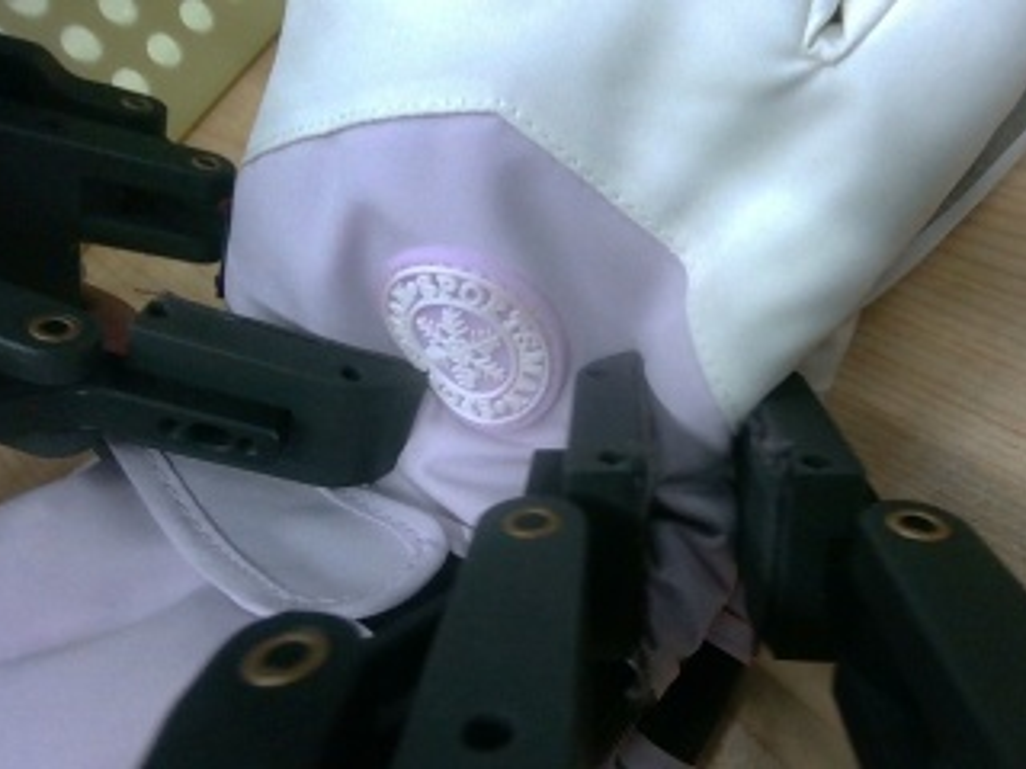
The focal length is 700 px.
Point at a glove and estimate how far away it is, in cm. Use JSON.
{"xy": [562, 184], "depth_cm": 9.6}
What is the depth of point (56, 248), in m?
0.124
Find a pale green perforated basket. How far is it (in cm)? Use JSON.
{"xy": [168, 49], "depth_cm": 21.2}
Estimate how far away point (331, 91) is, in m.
0.082
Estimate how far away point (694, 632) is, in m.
0.091
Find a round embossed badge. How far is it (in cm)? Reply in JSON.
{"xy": [472, 328], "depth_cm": 9.1}
